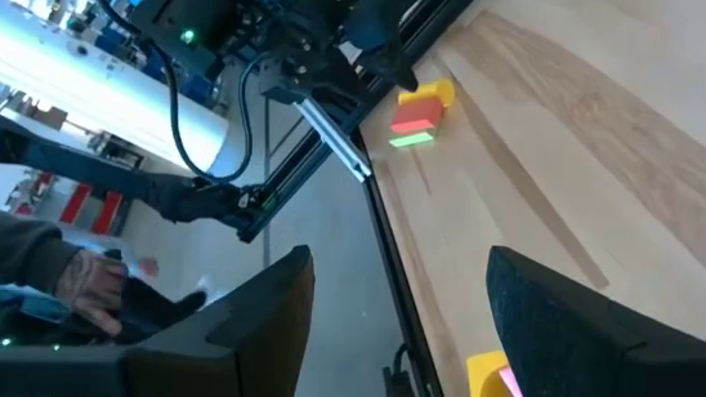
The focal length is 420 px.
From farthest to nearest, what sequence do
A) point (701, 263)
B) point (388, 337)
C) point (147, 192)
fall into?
point (147, 192), point (388, 337), point (701, 263)

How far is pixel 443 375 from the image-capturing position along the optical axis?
31.6 centimetres

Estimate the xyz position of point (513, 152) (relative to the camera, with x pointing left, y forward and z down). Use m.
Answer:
(-0.138, 0.355, -0.039)

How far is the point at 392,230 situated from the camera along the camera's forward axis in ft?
1.437

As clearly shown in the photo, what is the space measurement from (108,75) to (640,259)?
14.311 feet

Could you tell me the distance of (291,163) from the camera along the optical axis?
0.670m

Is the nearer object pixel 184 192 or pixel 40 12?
pixel 184 192

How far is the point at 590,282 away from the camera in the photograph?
0.262m

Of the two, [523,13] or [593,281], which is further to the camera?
[523,13]

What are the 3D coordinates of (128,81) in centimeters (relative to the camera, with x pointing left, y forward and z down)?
(205.3, 383.4, -106.6)

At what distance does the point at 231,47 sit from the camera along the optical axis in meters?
0.363

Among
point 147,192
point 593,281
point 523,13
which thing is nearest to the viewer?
point 593,281

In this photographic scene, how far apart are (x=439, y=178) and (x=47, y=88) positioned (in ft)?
14.046

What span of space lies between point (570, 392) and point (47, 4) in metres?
5.032

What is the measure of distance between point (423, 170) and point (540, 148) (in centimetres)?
13.1

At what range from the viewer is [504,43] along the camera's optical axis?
0.424 meters

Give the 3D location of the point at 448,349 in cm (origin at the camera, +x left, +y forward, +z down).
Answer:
(-7.5, 32.2, 11.8)

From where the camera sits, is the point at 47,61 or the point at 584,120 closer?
the point at 584,120

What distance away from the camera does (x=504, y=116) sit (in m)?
0.382

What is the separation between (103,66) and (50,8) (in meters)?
0.803

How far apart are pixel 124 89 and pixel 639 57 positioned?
428.4cm

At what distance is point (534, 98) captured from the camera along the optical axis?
1.188 feet

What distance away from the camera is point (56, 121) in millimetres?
4319
